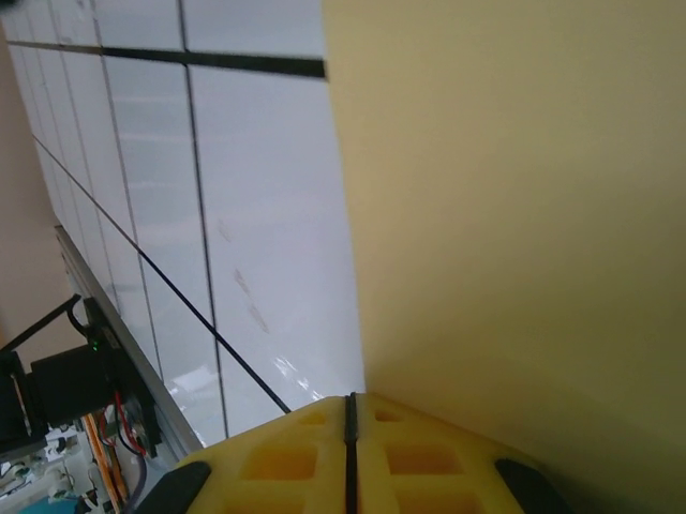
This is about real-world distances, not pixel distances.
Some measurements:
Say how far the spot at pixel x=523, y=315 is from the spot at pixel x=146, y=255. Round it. 21 centimeters
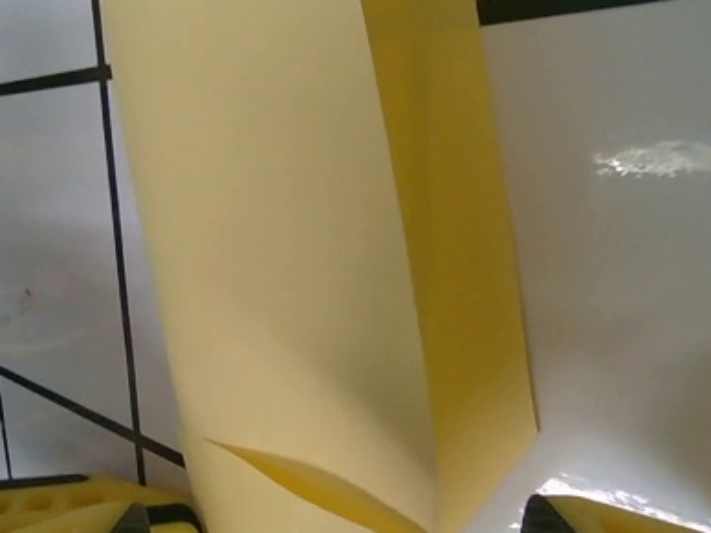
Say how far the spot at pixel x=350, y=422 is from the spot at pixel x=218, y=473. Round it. 4 centimeters
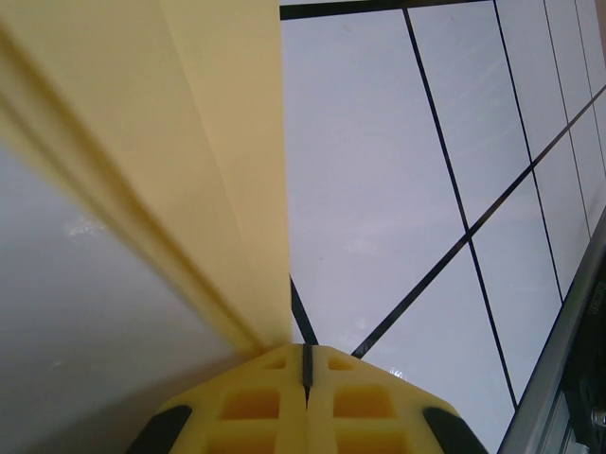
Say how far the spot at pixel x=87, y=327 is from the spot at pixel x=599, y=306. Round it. 35 centimeters
